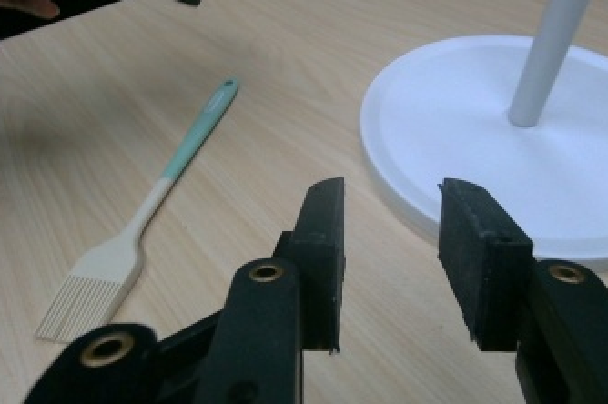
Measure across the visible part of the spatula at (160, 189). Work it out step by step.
Actual size ≈ 19.9 cm
Opposite edges: (60, 340), (233, 80)
Apparent size = √((233 - 60)² + (340 - 80)²) = 312 px
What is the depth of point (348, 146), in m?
0.26
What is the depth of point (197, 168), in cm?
24.8
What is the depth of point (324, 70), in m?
0.32
